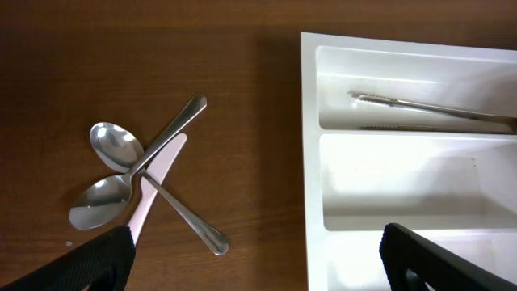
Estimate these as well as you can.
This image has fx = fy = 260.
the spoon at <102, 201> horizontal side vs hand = left
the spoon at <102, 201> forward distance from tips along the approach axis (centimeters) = 14.3
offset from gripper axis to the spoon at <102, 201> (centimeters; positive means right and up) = (-16.0, -9.6)
